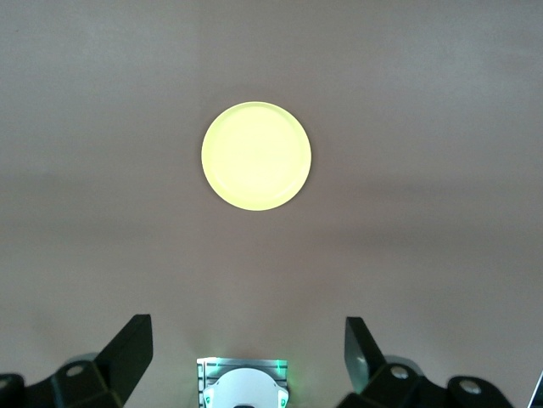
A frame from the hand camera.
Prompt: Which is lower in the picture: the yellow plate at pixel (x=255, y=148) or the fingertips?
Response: the fingertips

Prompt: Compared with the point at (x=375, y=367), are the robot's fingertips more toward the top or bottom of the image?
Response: top

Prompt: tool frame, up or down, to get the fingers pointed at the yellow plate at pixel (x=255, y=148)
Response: up

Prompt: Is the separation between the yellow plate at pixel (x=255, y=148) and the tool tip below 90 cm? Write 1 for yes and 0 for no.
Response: 1

